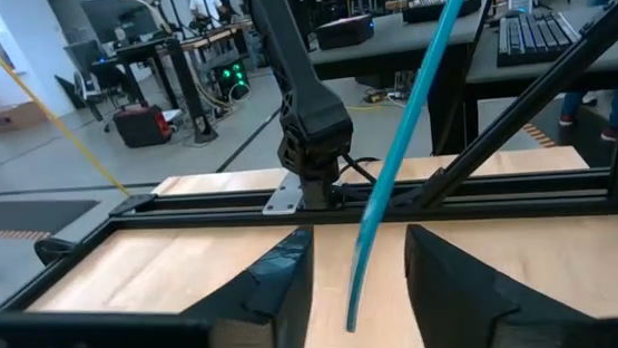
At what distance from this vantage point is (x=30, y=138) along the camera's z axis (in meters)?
5.17

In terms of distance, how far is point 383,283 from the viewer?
0.37 m

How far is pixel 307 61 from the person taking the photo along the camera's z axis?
0.44m

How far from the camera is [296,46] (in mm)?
431

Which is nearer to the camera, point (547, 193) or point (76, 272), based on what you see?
point (547, 193)

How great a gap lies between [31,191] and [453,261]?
4.30 m

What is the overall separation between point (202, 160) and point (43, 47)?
12.109ft

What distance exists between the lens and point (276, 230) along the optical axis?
50.8 cm

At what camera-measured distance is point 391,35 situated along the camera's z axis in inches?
35.01

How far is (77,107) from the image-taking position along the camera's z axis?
5.46 metres

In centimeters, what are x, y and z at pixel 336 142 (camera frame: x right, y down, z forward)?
(3.5, -4.0, 45.4)

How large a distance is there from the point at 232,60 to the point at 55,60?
262.5 cm

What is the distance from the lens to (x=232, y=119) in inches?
166.86

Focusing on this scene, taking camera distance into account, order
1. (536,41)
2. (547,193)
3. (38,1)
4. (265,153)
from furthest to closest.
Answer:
(38,1)
(265,153)
(536,41)
(547,193)

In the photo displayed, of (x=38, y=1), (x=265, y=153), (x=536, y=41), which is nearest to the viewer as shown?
(x=536, y=41)

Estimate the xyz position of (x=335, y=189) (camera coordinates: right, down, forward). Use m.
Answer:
(0.038, 0.021, 0.503)

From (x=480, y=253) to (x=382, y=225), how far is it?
0.408 ft

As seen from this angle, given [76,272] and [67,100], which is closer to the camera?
[76,272]

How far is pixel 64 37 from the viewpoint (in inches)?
206.83

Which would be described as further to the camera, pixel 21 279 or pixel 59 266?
pixel 21 279

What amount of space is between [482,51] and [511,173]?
0.47 meters

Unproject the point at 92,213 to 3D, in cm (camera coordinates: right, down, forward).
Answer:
(-162.5, 29.9, 277.2)

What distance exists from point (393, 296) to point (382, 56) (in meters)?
0.58
